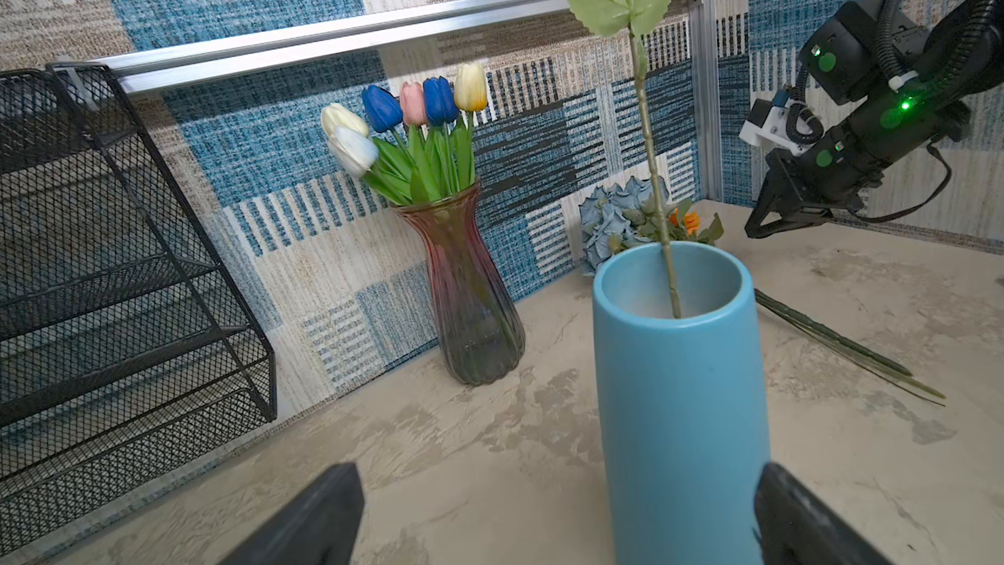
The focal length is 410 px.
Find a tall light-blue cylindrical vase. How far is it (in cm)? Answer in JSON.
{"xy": [680, 371], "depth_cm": 16.6}
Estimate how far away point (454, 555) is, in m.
0.318
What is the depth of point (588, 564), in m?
0.293
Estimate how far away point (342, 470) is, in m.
0.091
